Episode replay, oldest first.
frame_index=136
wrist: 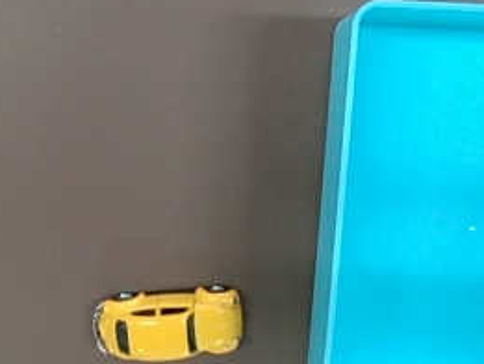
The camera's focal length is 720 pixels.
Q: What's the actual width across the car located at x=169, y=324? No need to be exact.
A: About 5 cm
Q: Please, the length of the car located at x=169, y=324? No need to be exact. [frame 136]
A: About 11 cm
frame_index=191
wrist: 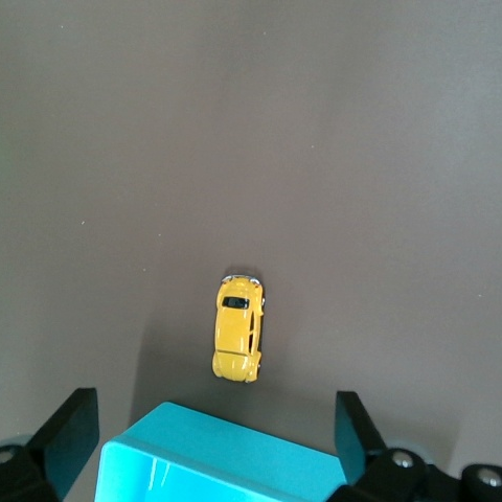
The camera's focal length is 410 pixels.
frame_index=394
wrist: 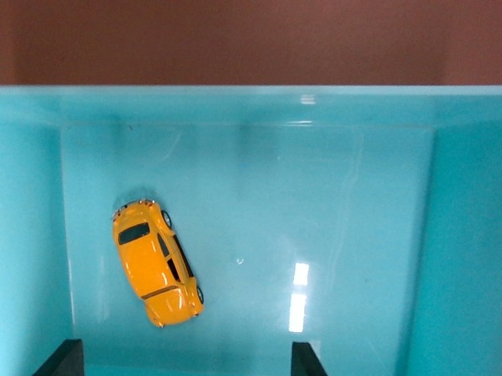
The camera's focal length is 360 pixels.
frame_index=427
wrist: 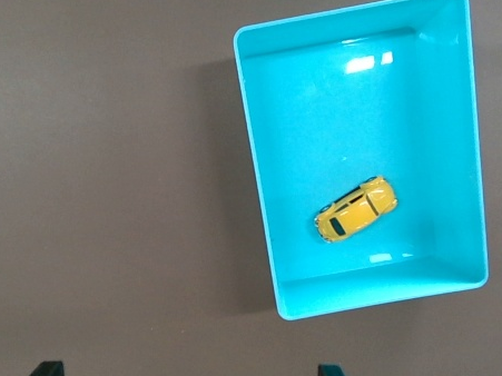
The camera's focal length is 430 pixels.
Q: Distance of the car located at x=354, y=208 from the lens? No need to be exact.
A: About 53 cm
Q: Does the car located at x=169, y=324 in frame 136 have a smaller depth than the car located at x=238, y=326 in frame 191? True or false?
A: False
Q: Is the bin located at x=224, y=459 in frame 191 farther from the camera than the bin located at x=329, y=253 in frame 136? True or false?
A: False
